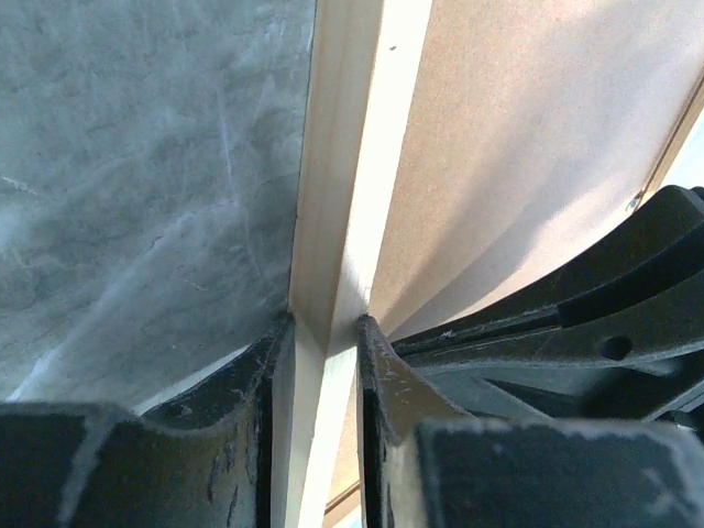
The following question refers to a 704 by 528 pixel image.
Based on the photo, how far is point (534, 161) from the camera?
198mm

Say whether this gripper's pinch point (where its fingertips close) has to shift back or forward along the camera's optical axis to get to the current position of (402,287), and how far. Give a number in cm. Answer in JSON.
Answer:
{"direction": "forward", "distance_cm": 3.1}

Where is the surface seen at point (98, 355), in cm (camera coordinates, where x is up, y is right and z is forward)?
(-2.2, -5.9, 11.0)

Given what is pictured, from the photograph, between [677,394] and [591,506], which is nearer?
[591,506]

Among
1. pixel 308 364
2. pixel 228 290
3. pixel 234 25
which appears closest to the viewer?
pixel 234 25

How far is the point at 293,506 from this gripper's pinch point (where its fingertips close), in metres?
0.085

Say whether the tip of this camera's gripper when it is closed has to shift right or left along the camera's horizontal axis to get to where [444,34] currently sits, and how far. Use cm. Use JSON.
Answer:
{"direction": "right", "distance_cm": 3.2}

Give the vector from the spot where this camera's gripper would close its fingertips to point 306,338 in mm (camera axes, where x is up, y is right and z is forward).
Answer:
(-5, -7, -2)

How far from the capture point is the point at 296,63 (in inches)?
4.26

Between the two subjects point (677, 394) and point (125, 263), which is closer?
point (125, 263)

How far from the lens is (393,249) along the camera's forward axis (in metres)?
0.162

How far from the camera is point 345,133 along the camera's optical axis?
0.111 meters

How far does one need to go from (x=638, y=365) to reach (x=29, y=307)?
16.0 cm

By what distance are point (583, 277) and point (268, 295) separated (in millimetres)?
107

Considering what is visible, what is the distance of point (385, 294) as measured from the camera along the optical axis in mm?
174

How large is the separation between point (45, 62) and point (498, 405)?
0.163 metres

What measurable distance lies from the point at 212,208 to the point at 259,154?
1.7 cm

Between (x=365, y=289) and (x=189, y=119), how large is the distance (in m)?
0.067

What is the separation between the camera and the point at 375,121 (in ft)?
0.356

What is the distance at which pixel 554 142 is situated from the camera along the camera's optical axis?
0.657 ft

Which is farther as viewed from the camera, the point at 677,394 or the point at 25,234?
the point at 677,394

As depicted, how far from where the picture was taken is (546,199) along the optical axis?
226 mm

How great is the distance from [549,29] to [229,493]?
0.162 meters

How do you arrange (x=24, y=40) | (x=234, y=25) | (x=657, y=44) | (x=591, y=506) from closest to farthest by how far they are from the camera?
(x=591, y=506)
(x=24, y=40)
(x=234, y=25)
(x=657, y=44)

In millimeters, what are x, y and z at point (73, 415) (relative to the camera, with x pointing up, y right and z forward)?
(-11, -21, 35)

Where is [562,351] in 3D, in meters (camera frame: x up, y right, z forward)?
(-0.028, 0.067, 0.150)

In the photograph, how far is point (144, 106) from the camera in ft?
0.295
